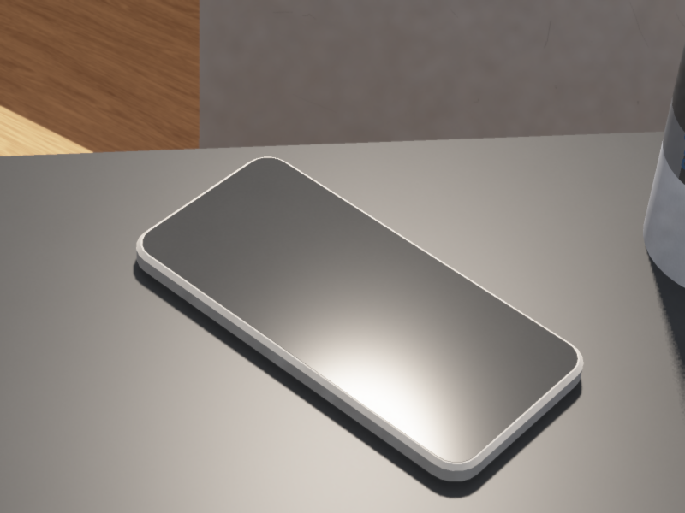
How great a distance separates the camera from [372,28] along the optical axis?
1.461m

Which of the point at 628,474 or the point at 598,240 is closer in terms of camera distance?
the point at 628,474

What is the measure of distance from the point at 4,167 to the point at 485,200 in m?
0.169

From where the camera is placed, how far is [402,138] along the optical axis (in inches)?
59.59

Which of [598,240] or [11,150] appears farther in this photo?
[11,150]

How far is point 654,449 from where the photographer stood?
58.0 centimetres

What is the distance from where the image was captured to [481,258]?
0.637 meters

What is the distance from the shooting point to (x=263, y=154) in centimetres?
66.9

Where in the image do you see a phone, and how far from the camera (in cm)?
(362, 316), 60.2 cm

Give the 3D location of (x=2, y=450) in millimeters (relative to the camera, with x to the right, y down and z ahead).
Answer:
(-102, 58, 565)

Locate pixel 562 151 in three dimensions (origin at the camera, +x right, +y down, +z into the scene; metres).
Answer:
(0.080, -0.038, 0.679)

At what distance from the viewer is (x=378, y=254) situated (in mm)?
624

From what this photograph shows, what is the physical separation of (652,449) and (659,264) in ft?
0.268

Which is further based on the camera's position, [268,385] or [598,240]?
[598,240]

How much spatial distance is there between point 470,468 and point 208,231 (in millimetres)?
128

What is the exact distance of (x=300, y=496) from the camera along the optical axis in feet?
1.834

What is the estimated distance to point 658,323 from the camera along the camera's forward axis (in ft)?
2.031

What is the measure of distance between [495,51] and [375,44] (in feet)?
0.365
